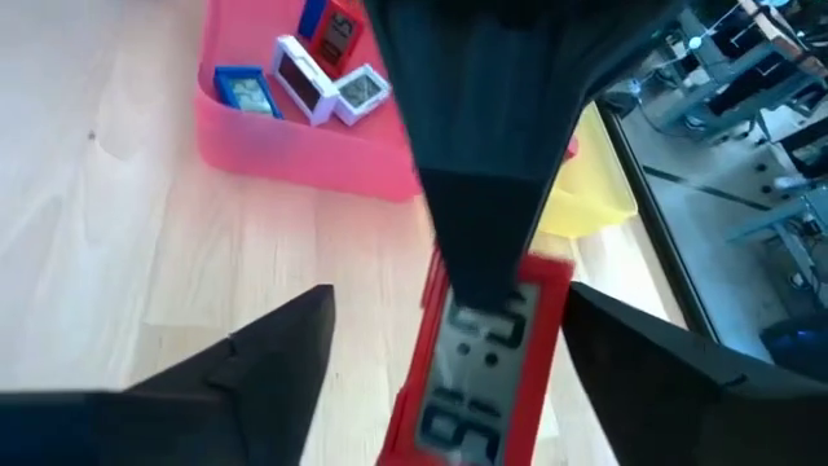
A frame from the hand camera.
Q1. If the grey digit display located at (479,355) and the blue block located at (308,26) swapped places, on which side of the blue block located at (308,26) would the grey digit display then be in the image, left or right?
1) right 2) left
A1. 2)

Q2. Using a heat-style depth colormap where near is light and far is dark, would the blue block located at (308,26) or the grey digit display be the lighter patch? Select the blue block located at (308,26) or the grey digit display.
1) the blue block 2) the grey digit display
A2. 2)

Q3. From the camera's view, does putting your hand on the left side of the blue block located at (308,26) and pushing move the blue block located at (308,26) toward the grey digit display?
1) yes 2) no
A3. 1)

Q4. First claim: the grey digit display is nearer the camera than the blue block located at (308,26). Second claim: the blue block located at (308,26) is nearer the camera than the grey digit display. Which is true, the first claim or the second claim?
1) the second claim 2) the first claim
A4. 2)

